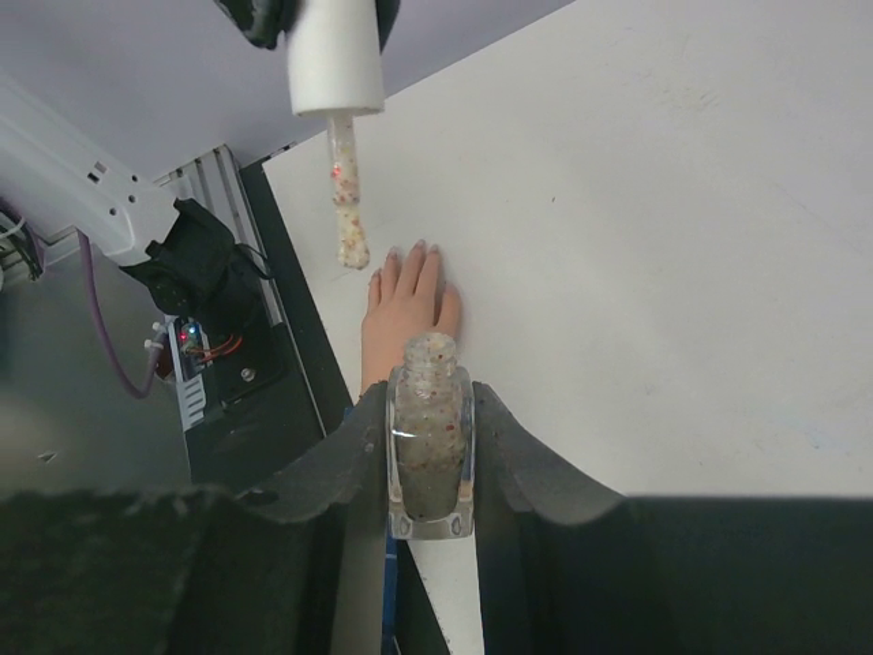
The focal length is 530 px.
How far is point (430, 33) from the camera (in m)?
0.762
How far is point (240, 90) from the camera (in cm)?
71.0
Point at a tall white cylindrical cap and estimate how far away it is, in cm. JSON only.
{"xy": [334, 62], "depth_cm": 8.6}
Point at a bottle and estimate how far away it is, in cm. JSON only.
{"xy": [431, 429], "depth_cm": 11.8}
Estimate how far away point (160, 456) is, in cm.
51.3
